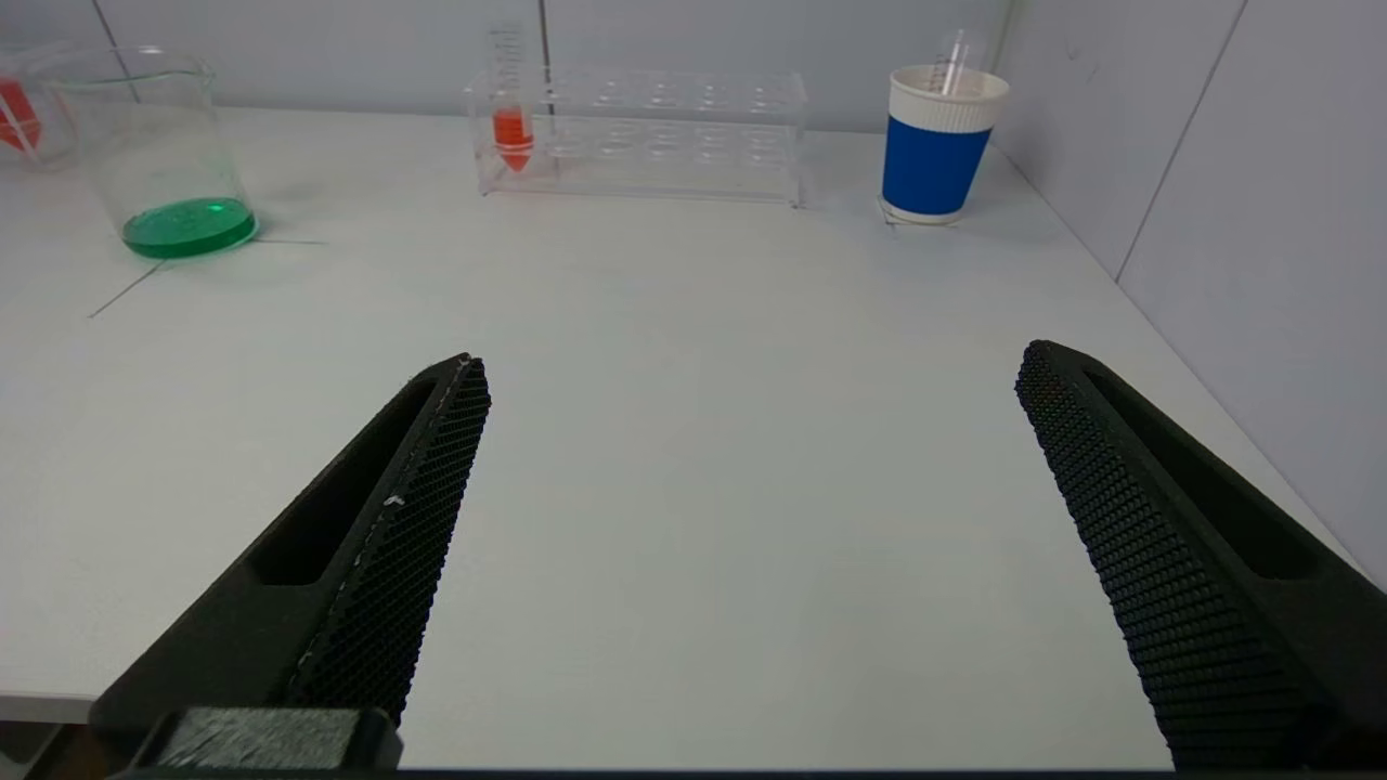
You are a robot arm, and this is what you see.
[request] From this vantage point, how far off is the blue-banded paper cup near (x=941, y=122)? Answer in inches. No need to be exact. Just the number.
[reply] 18
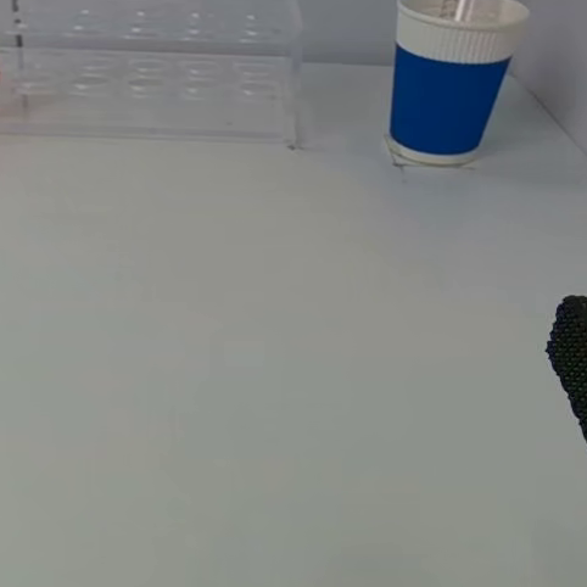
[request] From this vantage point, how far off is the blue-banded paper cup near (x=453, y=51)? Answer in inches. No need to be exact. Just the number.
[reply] 18
